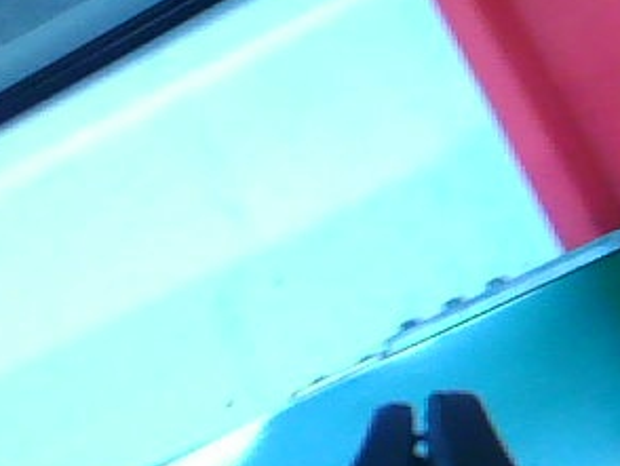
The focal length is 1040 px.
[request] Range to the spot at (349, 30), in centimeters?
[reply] 39.7
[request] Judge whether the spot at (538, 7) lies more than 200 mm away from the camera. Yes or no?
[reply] Yes
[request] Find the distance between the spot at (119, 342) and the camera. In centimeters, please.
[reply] 40.7
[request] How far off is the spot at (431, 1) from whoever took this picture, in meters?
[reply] 0.386
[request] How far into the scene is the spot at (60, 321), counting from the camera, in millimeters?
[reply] 419
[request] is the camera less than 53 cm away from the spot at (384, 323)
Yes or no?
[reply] Yes
